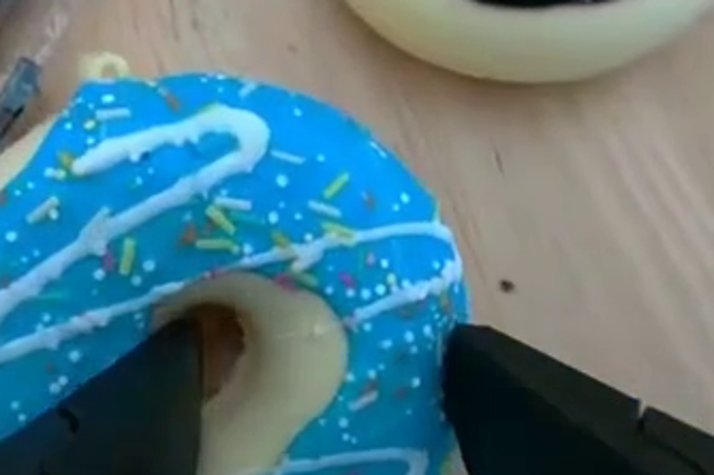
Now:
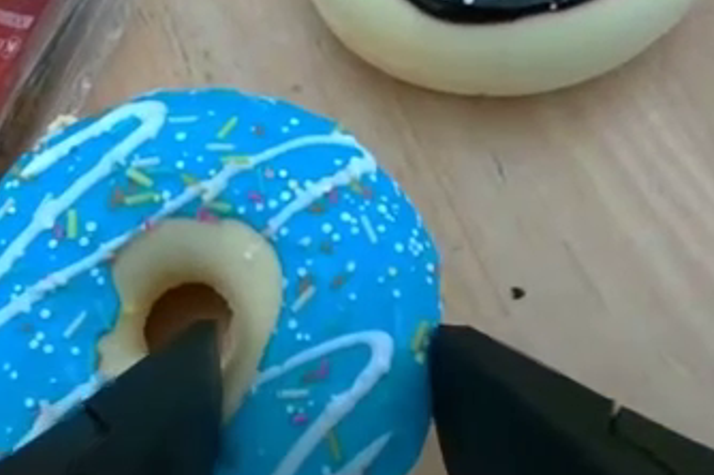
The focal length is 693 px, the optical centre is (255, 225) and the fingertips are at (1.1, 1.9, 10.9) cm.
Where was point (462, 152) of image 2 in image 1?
[460, 133]
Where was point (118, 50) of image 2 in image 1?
out of view
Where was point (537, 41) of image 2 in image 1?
[561, 33]
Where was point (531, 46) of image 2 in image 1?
[554, 36]
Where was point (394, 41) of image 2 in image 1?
[413, 13]
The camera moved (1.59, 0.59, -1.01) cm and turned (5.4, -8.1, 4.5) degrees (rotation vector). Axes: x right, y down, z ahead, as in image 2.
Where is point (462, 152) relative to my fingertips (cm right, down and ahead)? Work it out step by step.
Same point in image 1: (460, 133)
Lens distortion: small
With the camera's turn undone = (460, 133) rotated by (-5.4, 8.1, -4.5) degrees = (564, 175)
Parallax in x = 564 − 462 = 102 px
Pixels from centre = 564 − 255 = 309 px
Depth = (focal length × move right − pixels from centre × move ahead) / parallax = (693 × 1.59 − 309 × (-1.01)) / 102 = (1101.87 − (-312.09)) / 102 = 1413.96 / 102 = 13.9 cm
Right of the camera = (x − centre x) × depth / focal length = (462 − 255) × 13.9 / 693 = 4.2 cm
Down from the camera = (y − centre y) × depth / focal length = (152 − 225) × 13.9 / 693 = -1.5 cm
Offset = (right, down, depth) − fingertips = (4.2, -1.5, 13.9) − (1.1, 1.9, 10.9) = (3.1, -3.4, 3.0) cm
Would the fingertips close on that exact spot? no
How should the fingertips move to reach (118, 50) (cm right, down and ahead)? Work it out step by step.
Same point in image 1: out of view, so can't triangulate
Estimated depth ≈ 16.1 cm
Right of the camera = (x − centre x) × depth / focal length = (118 − 255) × 16.1 / 693 = -3.2 cm
Down from the camera = (y − centre y) × depth / focal length = (50 − 225) × 16.1 / 693 = -4.1 cm
Offset = (right, down, depth) − fingertips = (-3.2, -4.1, 16.1) − (1.1, 1.9, 10.9) = (-4.3, -6.0, 5.2) cm
Would the fingertips close on that exact spot? no
